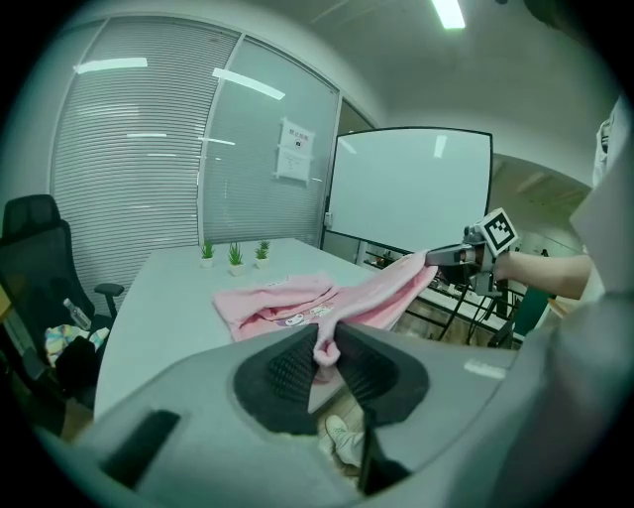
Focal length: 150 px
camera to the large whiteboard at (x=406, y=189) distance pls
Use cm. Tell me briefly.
Along the camera's viewing axis, the large whiteboard at (x=406, y=189) is 90.4 cm out.

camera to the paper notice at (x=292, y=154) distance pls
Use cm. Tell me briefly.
Along the camera's viewing axis, the paper notice at (x=292, y=154) is 109.2 cm out.

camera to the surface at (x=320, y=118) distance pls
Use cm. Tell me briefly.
Along the camera's viewing axis, the surface at (x=320, y=118) is 114.2 cm out.

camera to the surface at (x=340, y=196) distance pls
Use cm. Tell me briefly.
Along the camera's viewing axis, the surface at (x=340, y=196) is 125.0 cm out.

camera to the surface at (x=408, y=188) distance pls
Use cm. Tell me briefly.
Along the camera's viewing axis, the surface at (x=408, y=188) is 89.3 cm out.

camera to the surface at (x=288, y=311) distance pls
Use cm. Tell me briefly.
Along the camera's viewing axis, the surface at (x=288, y=311) is 39.1 cm out.

